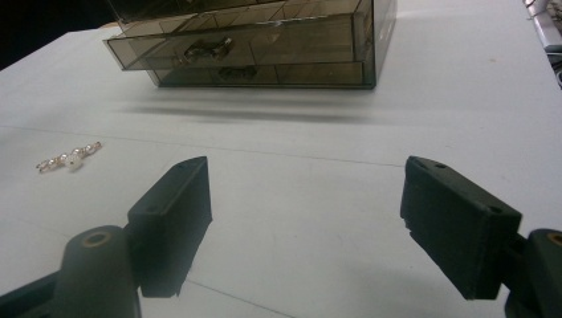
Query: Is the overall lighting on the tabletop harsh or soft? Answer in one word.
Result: Soft
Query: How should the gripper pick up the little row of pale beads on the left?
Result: Gently, with a light pinch
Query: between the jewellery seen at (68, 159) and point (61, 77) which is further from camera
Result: point (61, 77)
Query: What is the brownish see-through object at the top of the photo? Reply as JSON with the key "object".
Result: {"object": "box with drawers"}
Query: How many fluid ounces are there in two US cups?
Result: Two US cups equal 16 US fluid ounces.
